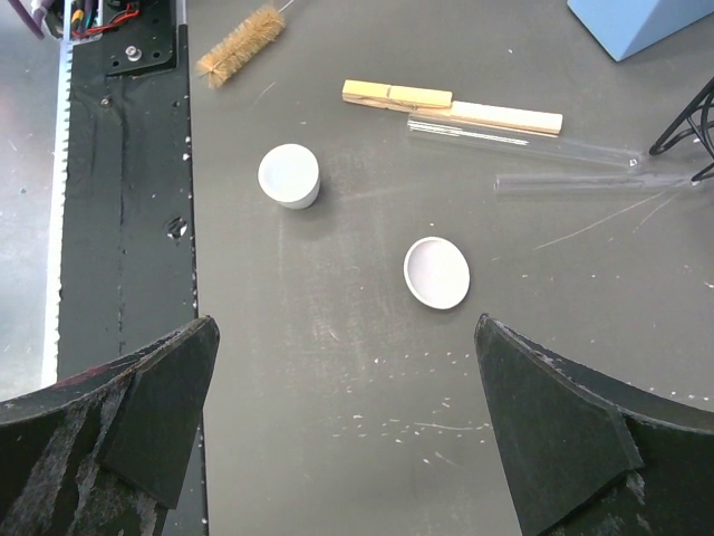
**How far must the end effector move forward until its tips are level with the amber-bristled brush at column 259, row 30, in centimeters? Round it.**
33 centimeters forward.

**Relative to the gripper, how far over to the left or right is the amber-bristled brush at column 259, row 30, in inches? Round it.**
About 3 inches to the left.

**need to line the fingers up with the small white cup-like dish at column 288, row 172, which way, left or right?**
Left, as far as I can tell.

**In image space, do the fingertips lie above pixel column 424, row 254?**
No.

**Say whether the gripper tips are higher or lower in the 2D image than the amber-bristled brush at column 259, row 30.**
The gripper tips are lower in the 2D image.

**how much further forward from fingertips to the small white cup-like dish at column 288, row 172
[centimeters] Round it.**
It's 19 centimeters.

